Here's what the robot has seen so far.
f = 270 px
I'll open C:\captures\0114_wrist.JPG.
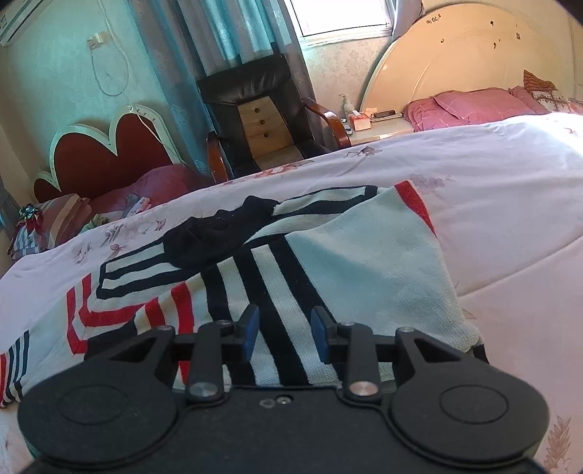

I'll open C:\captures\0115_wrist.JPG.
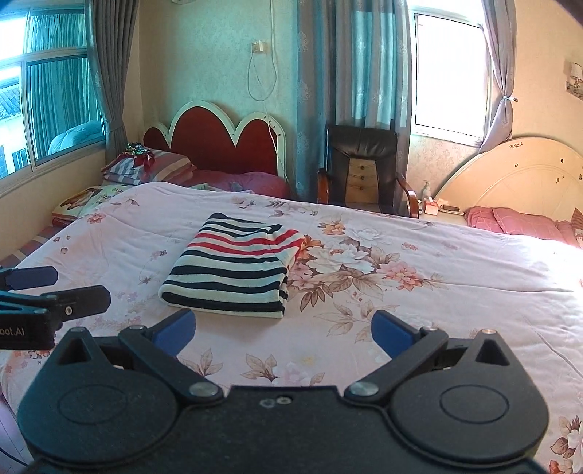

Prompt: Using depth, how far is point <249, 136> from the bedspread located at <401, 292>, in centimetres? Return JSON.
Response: {"answer_cm": 174.4}

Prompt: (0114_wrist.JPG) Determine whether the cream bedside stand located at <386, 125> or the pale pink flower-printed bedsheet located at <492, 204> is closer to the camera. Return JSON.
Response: {"answer": "pale pink flower-printed bedsheet"}

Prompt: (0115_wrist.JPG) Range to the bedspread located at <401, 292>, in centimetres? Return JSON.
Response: {"answer_cm": 45.6}

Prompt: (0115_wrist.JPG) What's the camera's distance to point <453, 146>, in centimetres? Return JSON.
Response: {"answer_cm": 150.7}

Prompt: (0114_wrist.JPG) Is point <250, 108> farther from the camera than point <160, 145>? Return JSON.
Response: {"answer": false}

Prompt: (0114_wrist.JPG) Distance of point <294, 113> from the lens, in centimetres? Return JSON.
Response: {"answer_cm": 118.5}

